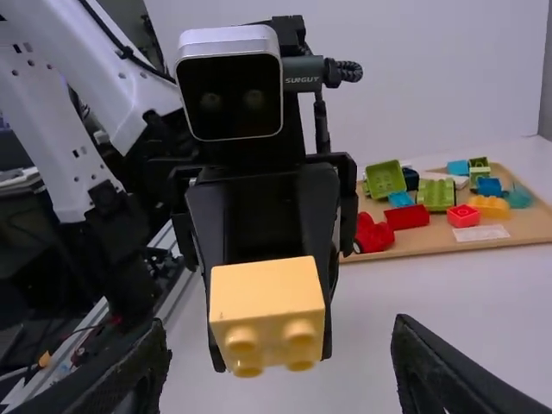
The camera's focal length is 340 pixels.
From where the picture was taken, the yellow lego block near (267, 312) is about 4 inches away.
